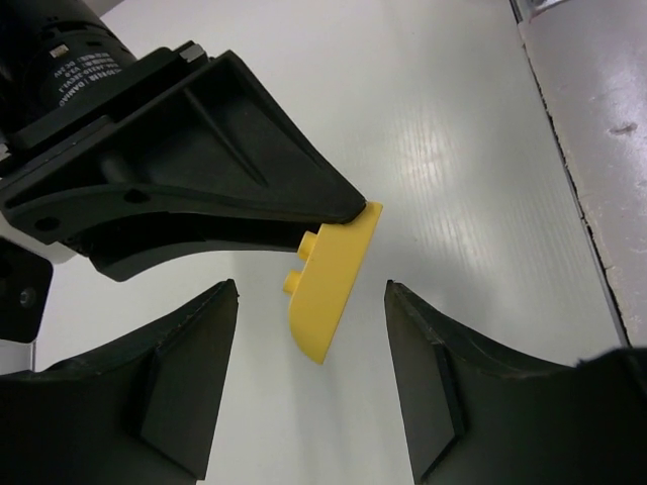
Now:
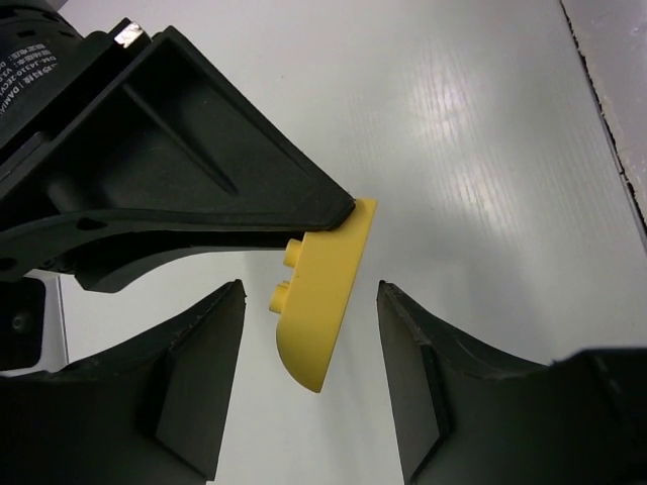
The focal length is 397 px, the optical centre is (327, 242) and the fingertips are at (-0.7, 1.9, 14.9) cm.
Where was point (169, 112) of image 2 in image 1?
[217, 116]
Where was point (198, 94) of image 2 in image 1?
[241, 106]
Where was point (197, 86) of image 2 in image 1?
[240, 99]
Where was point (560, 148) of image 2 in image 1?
[530, 191]
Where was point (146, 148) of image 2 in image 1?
[191, 142]
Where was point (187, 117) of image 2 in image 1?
[231, 122]
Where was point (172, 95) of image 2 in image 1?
[221, 103]
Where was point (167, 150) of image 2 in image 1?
[209, 145]
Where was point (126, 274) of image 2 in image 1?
[138, 262]
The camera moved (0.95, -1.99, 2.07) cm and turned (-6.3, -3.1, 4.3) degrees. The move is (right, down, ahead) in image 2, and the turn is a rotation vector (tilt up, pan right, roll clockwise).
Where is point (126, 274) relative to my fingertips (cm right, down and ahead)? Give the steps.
Same point in image 1: (138, 262)
Lens distortion: small
With the camera's turn undone = (138, 262) rotated by (6.3, 3.1, -4.3) degrees = (164, 231)
Shift in y = 231 - 274 = -43 px
Pixels from centre = 231 - 242 = -11 px
Depth = (focal length × move down - pixels from centre × move ahead) / shift = (397 × (-1.99) - (-11) × 2.07) / (-43) = (-790.03 - (-22.77)) / (-43) = -767.26 / (-43) = 17.8 cm
Right of the camera = (x - centre x) × depth / focal length = (126 - 327) × 17.8 / 397 = -9.0 cm
Down from the camera = (y - centre y) × depth / focal length = (274 - 242) × 17.8 / 397 = 1.4 cm
From the fingertips = (right, down, depth) - fingertips = (-9.0, 1.4, 17.8) - (-0.7, 1.9, 14.9) = (-8.3, -0.5, 2.9) cm
Between the fingers? no
